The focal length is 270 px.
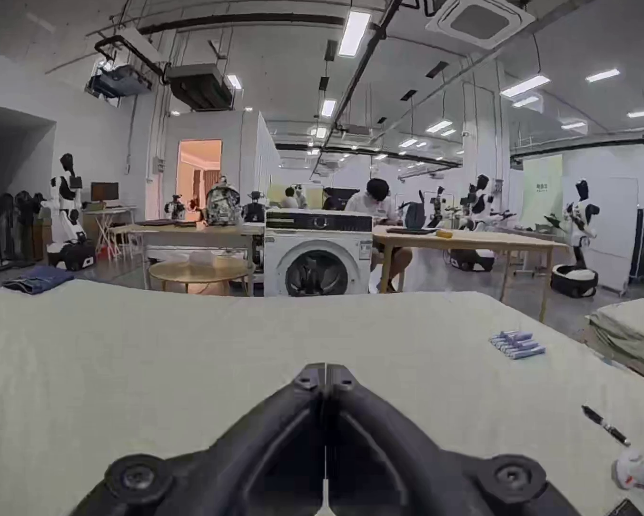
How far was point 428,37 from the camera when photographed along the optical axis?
4794mm

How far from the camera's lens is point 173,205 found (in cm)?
328.7

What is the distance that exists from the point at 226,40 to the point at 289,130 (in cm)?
367.9

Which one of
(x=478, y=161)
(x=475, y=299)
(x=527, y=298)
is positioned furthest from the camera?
(x=478, y=161)

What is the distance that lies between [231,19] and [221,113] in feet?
9.900

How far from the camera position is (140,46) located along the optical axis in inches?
108.15

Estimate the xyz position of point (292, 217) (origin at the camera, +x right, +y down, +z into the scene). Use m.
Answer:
(-0.157, -0.212, 1.423)

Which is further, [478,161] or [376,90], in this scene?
[376,90]

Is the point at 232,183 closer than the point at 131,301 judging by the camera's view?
No

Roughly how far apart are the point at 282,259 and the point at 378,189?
151.1 centimetres

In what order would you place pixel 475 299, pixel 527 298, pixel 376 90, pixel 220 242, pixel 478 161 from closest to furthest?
pixel 475 299 < pixel 220 242 < pixel 527 298 < pixel 478 161 < pixel 376 90

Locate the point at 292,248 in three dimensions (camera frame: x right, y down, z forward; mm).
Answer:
(-159, -51, 1449)

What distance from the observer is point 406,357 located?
0.573 m

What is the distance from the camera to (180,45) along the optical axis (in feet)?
14.920

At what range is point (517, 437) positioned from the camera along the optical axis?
11.59 inches

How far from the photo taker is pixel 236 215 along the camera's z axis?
1697 mm

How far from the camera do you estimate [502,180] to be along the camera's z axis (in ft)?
18.584

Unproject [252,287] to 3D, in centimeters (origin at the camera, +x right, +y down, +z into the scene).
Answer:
(-46.2, 19.8, 175.8)

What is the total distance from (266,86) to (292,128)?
173.1 cm

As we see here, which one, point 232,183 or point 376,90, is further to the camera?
point 376,90

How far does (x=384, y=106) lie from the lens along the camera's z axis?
837.4 centimetres

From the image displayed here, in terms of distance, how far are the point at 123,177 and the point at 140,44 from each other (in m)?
3.221

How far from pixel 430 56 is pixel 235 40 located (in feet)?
17.369
